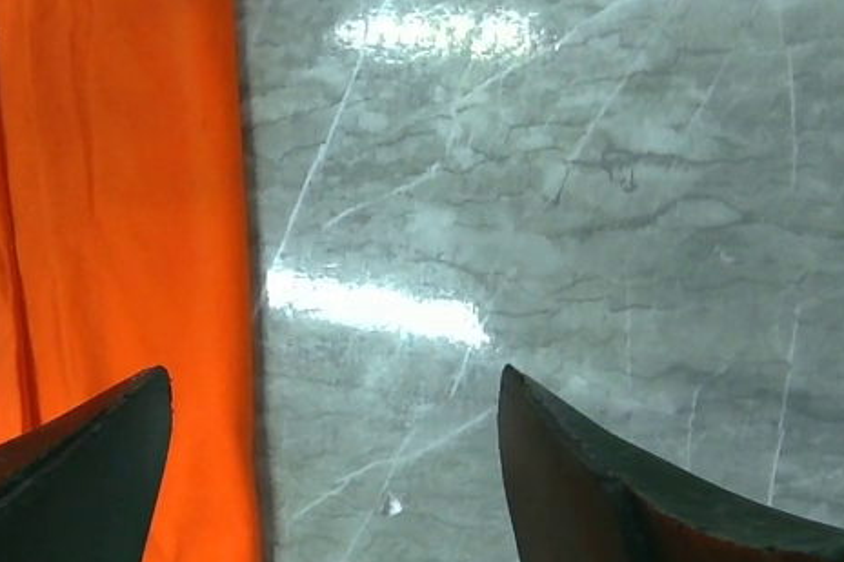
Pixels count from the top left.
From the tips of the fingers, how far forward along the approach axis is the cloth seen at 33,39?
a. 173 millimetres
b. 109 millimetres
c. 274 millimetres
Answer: a
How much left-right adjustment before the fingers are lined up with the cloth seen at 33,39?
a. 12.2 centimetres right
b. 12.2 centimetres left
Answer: b
